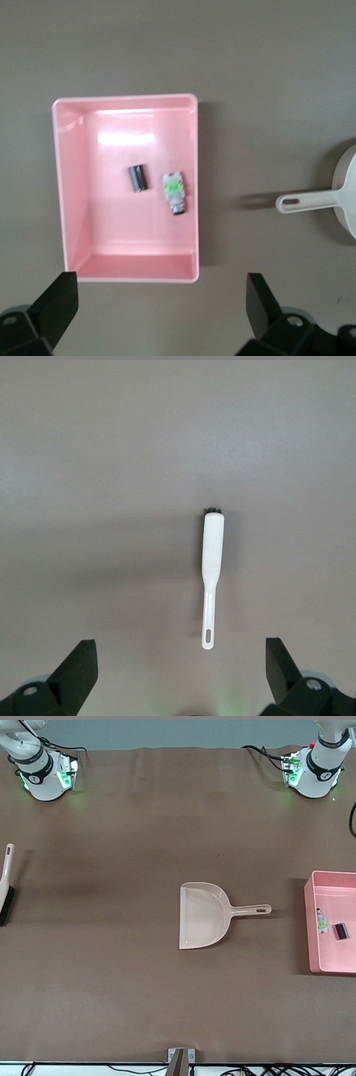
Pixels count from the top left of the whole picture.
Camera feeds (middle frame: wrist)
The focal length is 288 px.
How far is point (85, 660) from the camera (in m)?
0.13
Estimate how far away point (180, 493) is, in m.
0.60
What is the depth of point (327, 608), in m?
0.66
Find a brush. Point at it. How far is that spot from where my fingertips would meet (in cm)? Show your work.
Where the fingertips would meet: pixel (181, 643), depth: about 16.4 cm
Brush: pixel (212, 575), depth: about 59.1 cm
Forward = object depth - fingertip depth = 59.1 - 16.4 = 42.7 cm
Right of the fingertips: about 3.5 cm
Down from the fingertips: about 1.5 cm
Distance = sqrt(forward^2 + right^2 + down^2) = sqrt(42.7^2 + 3.5^2 + 1.5^2) = 42.9 cm
